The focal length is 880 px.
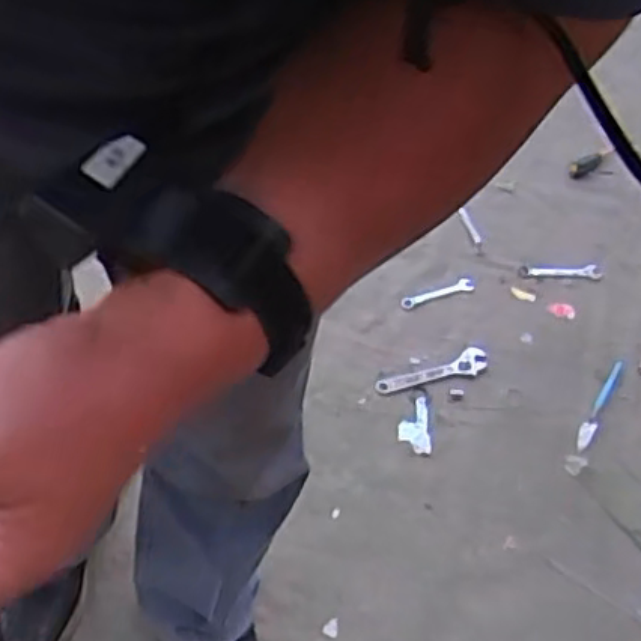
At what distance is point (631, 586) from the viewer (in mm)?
1136

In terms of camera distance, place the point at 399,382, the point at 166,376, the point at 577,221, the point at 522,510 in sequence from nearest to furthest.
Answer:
the point at 166,376
the point at 522,510
the point at 399,382
the point at 577,221

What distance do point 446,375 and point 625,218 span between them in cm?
52.5

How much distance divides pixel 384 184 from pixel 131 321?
0.346 feet

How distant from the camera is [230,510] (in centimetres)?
83.9

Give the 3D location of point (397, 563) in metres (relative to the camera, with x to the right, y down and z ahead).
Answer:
(0.102, 0.319, 1.138)

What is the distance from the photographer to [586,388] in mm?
1401

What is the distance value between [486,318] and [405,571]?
1.606ft

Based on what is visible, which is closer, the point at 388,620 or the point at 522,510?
the point at 388,620

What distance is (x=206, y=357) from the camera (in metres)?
0.311

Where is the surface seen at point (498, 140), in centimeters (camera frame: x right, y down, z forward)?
(7.2, -7.2, 35.8)

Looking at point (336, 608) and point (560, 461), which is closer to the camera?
point (336, 608)

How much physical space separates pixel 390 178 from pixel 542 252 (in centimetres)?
129.7

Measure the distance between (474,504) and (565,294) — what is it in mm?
487

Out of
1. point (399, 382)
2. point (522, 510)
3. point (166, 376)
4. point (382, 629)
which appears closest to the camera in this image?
point (166, 376)

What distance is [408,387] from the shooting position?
135.2 centimetres

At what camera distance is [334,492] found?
3.959 feet

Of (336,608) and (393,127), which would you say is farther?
(336,608)

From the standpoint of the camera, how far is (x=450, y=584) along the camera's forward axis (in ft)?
3.680

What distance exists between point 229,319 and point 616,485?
1.087m

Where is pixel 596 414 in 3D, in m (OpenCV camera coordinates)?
(0.429, 0.146, 1.354)

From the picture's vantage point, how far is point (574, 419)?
53.51 inches

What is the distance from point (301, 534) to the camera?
3.793ft
